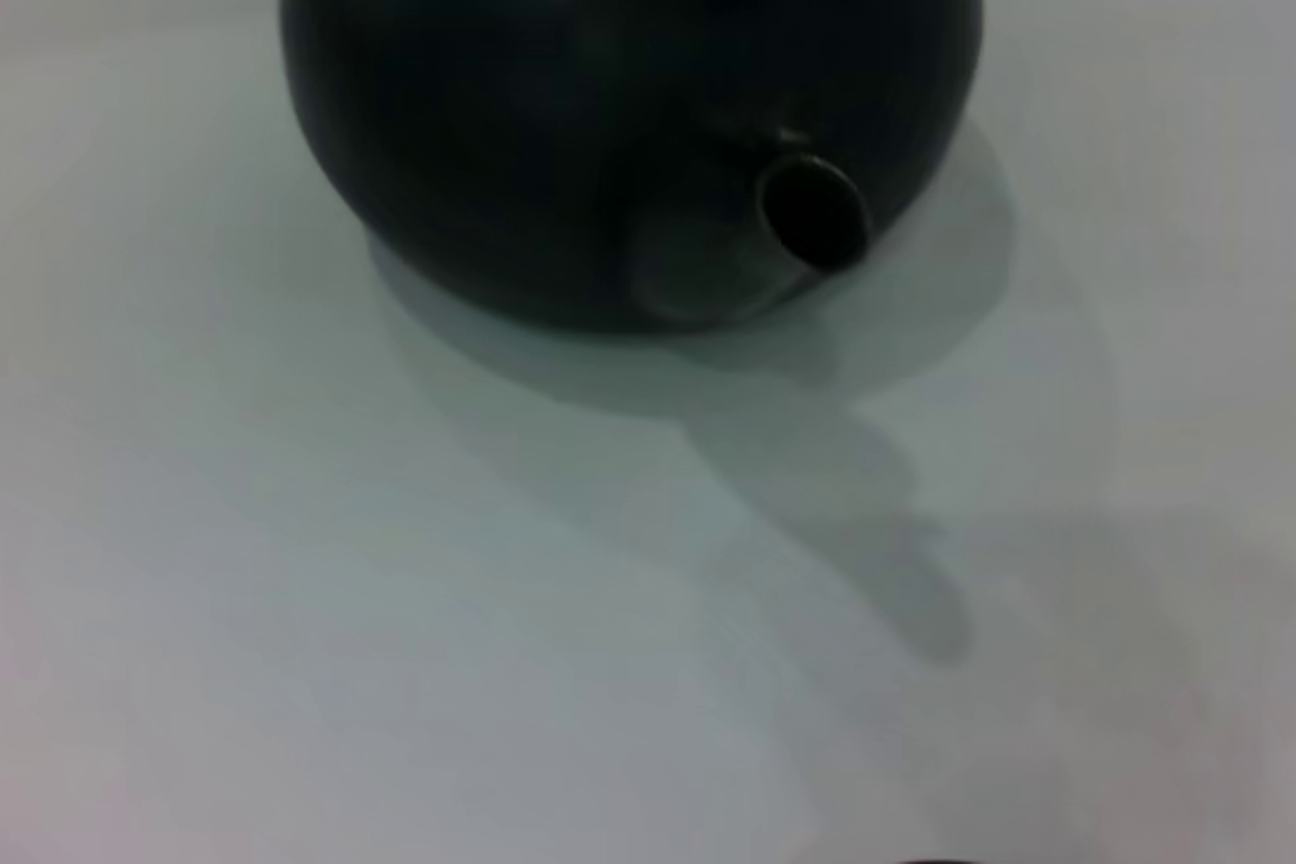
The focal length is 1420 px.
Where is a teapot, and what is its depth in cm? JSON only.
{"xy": [631, 34], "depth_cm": 22.8}
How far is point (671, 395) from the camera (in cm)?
28.3
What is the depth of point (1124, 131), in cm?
33.9
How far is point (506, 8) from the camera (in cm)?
23.4
